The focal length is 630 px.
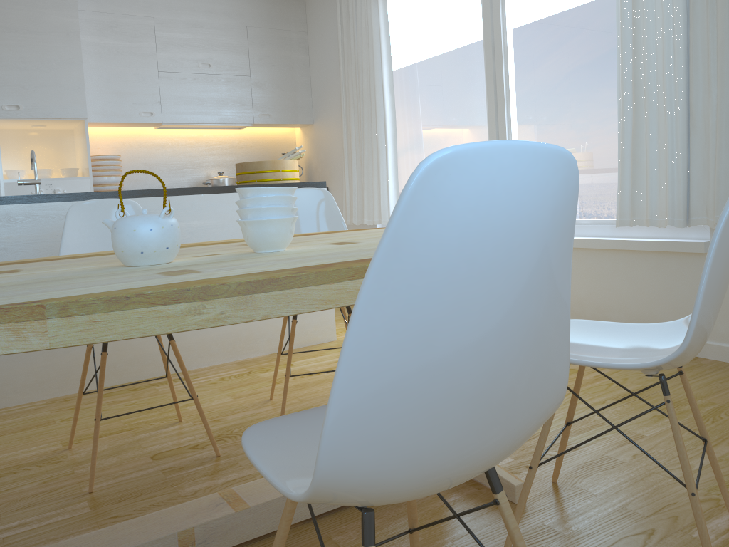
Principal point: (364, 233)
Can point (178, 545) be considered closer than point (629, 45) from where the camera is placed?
Yes

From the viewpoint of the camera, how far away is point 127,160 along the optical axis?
5.39 meters

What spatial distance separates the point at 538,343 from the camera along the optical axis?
836 millimetres

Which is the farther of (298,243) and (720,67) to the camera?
(720,67)

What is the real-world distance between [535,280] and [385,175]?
13.5 ft

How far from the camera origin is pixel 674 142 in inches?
112

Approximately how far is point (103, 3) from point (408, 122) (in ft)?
8.37

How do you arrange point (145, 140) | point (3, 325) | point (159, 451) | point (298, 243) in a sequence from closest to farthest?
1. point (3, 325)
2. point (298, 243)
3. point (159, 451)
4. point (145, 140)

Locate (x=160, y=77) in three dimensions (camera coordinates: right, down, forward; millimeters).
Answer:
(-1666, -1277, 5147)

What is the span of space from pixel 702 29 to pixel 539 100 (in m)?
1.09

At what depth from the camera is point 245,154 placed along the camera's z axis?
5961 millimetres

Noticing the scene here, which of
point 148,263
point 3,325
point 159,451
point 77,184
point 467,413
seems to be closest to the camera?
point 467,413

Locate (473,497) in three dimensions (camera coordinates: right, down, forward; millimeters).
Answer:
(302, 728, 1739)

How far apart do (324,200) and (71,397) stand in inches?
59.1

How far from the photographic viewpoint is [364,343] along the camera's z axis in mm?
697

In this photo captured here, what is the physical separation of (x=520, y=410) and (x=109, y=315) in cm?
60

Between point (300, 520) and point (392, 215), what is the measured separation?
1.26m

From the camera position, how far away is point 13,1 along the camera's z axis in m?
4.40

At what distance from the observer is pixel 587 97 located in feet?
11.3

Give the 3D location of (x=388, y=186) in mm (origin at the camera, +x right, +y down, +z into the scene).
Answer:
(182, -356, 4799)

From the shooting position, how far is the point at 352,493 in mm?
756

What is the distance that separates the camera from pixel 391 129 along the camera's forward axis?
479cm

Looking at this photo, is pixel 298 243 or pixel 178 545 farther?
pixel 298 243
